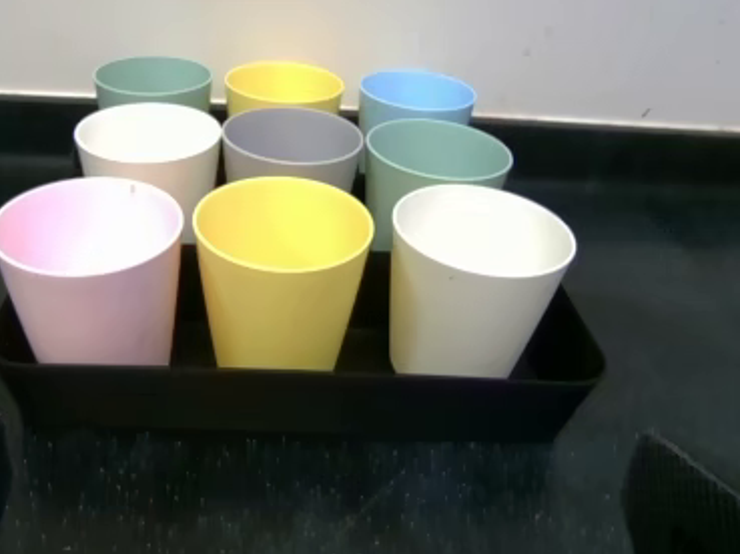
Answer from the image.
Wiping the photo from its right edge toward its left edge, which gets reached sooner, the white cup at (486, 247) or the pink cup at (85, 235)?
the white cup
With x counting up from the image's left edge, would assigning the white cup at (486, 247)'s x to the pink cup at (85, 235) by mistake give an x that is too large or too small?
too large
